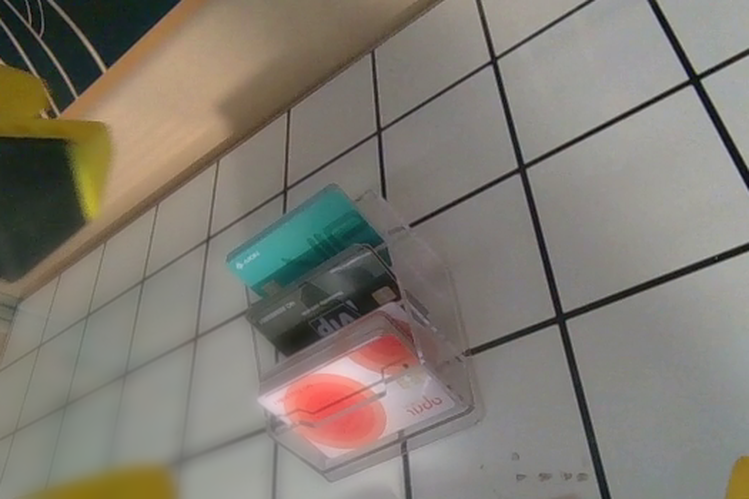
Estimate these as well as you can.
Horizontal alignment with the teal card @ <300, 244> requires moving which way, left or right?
Hmm, left.

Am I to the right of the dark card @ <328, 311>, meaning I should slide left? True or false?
true

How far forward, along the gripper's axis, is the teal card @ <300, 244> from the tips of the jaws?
218 millimeters from the fingertips.

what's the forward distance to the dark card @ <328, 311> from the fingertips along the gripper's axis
That'd be 193 millimeters.

